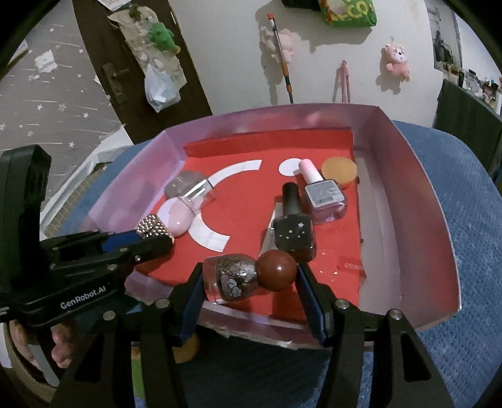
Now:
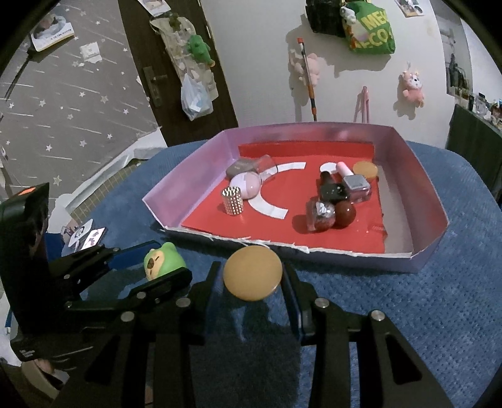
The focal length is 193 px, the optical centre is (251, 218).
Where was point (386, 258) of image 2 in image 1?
hidden
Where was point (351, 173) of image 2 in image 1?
[319, 178]
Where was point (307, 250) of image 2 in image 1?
[227, 333]
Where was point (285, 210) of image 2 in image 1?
[226, 238]
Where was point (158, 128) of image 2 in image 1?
[122, 126]
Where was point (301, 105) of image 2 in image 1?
[275, 83]
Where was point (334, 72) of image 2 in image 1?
[309, 48]
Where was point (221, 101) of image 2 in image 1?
[190, 87]
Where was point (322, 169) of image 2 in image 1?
[282, 169]
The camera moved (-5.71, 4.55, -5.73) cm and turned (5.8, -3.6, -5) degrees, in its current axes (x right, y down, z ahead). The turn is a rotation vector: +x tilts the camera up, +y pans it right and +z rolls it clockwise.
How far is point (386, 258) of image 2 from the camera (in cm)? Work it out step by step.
In image 1: hidden, so can't triangulate
Depth by eye: about 12.1 cm
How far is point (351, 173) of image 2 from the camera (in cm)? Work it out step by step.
In image 1: (319, 178)
Lens distortion: too large to triangulate
Depth by eye: about 23.4 cm
